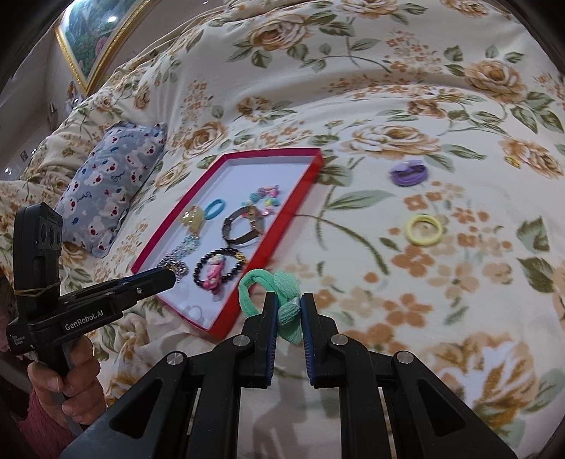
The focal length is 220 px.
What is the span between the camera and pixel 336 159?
313 millimetres

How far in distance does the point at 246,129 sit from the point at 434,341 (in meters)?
0.602

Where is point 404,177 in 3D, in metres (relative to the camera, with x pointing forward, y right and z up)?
(0.227, 0.143, 0.079)

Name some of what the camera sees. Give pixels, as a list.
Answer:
- green hair tie [278, 293]
- yellow hair tie [424, 230]
- purple hair tie [408, 173]

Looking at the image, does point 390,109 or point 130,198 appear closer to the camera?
point 390,109

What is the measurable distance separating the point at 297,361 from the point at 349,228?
14.2cm

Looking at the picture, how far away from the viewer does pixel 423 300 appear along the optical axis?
5.62 inches

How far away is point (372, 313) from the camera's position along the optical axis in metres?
0.152

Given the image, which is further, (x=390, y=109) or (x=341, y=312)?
(x=390, y=109)

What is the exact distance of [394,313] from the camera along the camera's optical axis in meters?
0.145

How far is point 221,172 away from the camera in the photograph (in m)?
0.409

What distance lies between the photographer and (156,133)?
66.4 cm

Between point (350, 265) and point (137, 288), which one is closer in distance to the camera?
point (137, 288)

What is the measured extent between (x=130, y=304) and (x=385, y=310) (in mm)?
199

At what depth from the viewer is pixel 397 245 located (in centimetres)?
18.9

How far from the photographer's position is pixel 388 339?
0.435 feet

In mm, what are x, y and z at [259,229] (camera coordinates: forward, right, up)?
(260, -33, 15)

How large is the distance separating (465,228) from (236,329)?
249 mm
